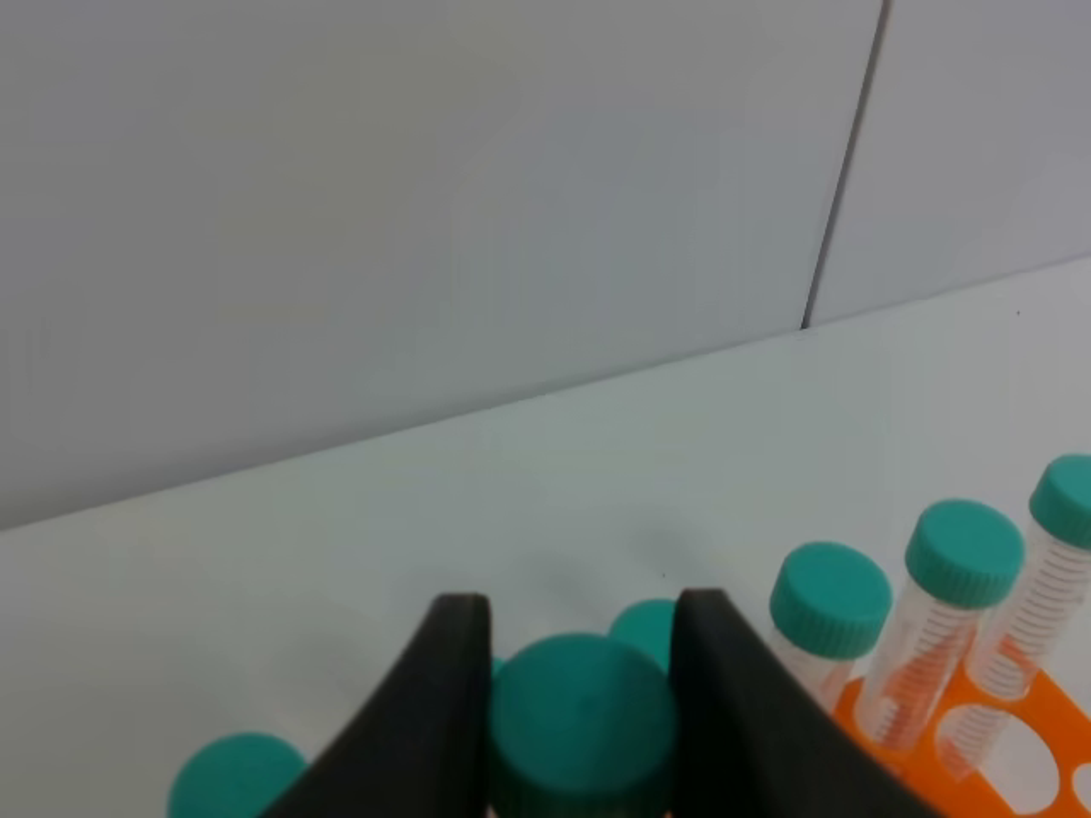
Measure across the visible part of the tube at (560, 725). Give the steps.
Actual span ~ 1.9 cm
Endpoints: (490, 725), (675, 725)
Span in pixels = 675 - 490 = 185 px
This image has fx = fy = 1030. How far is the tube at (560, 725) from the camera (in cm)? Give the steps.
Depth = focal length * actual span / span in pixels = 1030 * 1.9 / 185 = 10.6 cm
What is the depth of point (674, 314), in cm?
46.1
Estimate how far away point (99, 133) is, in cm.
30.1
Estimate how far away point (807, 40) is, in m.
0.400
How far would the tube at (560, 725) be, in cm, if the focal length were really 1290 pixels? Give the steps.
Depth = focal length * actual span / span in pixels = 1290 * 1.9 / 185 = 13.2 cm
